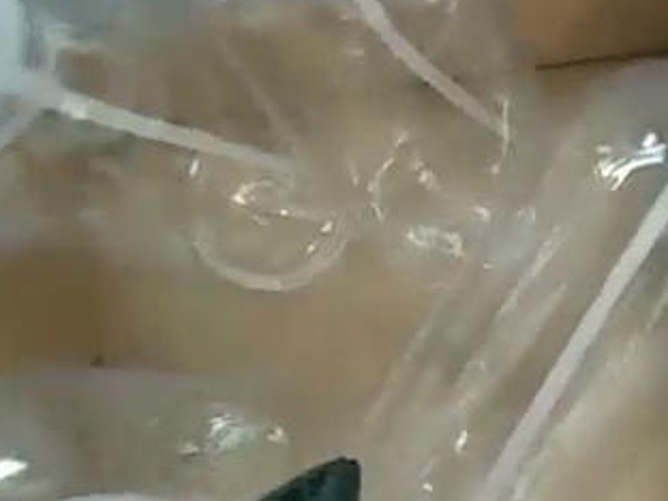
distance from the surface at (172,249) to the surface at (311,369) (centimetres) = 4.1
straight-line distance the surface at (341,76) to the surface at (82,302) (centimetres) = 7.3
d(the surface at (260,195), the surface at (337,410)) (centimetres) = 4.9
